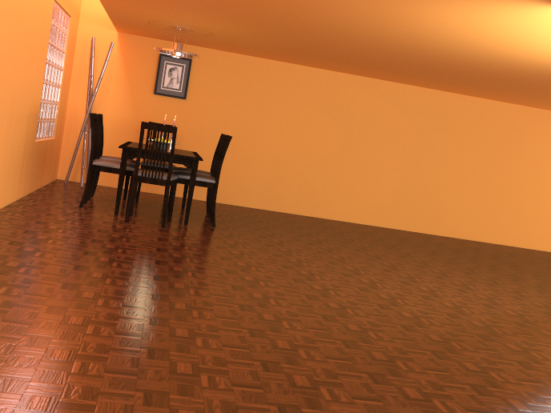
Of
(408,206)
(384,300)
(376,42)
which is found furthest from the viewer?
(408,206)

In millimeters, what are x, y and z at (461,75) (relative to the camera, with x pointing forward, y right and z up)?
(6763, 1773, 1248)

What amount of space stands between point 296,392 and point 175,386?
0.42 m

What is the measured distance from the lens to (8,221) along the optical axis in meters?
4.76

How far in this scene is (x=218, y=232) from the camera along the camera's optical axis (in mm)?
5848

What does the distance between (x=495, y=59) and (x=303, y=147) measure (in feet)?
10.2

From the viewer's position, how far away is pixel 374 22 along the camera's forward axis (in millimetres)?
4758

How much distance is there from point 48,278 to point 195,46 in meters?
5.01

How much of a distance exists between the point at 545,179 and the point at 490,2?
5590 millimetres

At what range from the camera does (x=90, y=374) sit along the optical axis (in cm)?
227

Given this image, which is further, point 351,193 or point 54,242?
point 351,193

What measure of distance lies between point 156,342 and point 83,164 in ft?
17.1

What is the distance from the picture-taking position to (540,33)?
425 centimetres

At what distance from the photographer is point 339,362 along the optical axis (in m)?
2.84

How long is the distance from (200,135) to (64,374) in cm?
599

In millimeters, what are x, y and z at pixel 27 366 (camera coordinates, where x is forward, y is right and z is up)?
(2252, -786, -506)

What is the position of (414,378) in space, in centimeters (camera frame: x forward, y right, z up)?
(280, 55, -67)

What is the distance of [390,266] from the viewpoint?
5573 millimetres

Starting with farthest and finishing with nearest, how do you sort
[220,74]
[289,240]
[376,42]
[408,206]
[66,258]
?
[408,206]
[220,74]
[289,240]
[376,42]
[66,258]

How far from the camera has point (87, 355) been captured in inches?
95.9

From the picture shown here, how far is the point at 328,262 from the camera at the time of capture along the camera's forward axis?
208 inches

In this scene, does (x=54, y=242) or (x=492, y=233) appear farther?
(x=492, y=233)

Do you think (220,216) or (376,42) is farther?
(220,216)
